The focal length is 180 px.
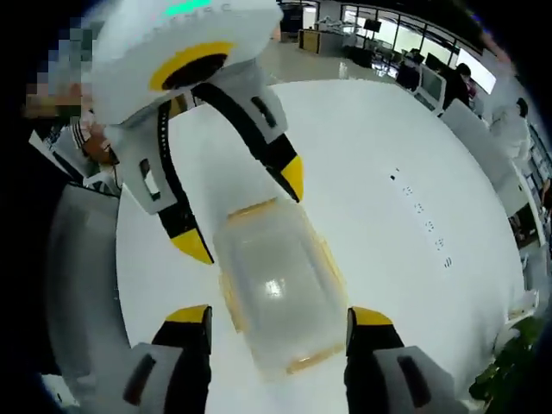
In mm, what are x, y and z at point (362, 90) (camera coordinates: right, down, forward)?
(327, -500, 506)

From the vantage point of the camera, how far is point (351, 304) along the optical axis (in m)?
0.22

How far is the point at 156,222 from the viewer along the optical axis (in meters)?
0.29

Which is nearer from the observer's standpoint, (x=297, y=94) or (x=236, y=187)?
(x=236, y=187)

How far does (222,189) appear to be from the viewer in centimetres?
31.0

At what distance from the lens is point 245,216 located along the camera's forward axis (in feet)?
0.93

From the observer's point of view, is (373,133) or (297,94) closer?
(373,133)

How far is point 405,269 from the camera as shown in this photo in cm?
23.2

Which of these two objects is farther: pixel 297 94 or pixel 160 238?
pixel 297 94

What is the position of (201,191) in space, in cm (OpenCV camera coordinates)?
(-14.0, -5.2, 31.1)

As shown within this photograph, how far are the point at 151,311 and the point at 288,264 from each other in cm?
24.0

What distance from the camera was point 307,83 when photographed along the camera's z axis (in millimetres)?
514

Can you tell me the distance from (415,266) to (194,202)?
401mm

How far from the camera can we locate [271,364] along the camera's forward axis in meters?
0.19

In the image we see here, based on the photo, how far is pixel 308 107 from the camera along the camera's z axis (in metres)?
0.42

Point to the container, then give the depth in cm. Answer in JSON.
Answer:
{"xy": [278, 289], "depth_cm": 23.5}

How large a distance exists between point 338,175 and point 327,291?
204mm

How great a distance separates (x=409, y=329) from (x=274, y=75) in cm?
335.2
